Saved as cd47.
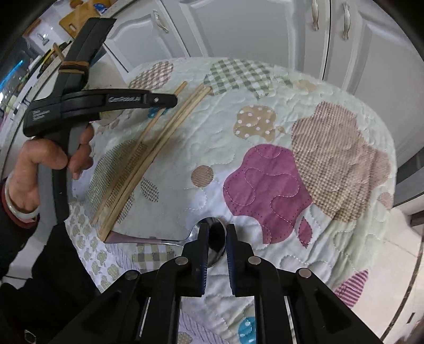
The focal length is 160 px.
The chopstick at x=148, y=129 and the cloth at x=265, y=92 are 15 centimeters apart.
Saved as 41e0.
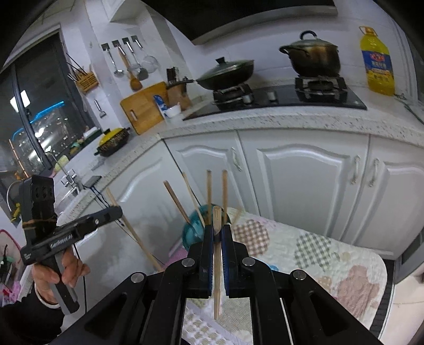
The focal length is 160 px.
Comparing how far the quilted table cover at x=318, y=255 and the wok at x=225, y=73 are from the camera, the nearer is the quilted table cover.
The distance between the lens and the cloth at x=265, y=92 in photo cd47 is 16 centimeters.
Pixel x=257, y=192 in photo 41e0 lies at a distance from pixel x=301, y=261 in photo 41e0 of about 41 centimeters.
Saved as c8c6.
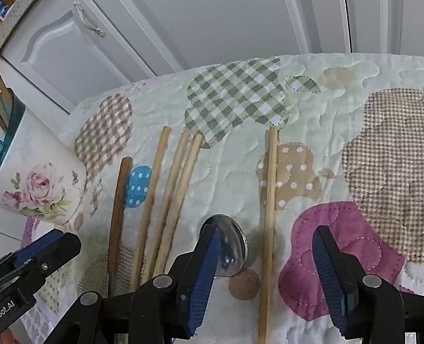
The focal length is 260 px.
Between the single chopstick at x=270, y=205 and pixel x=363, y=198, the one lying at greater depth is the single chopstick at x=270, y=205.
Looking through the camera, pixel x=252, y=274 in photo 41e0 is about 7 centimeters away.
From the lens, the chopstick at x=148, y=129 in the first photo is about 19 centimeters away.
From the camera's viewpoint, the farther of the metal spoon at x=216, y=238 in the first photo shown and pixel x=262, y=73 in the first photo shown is pixel x=262, y=73 in the first photo shown.
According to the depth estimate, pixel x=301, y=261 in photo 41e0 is 32 centimeters from the camera.
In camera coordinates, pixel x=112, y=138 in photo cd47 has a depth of 22 centimeters.
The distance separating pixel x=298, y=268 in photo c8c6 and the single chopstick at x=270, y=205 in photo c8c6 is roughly 5 centimeters.
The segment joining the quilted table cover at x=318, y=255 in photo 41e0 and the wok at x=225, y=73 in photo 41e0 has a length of 74 centimeters.
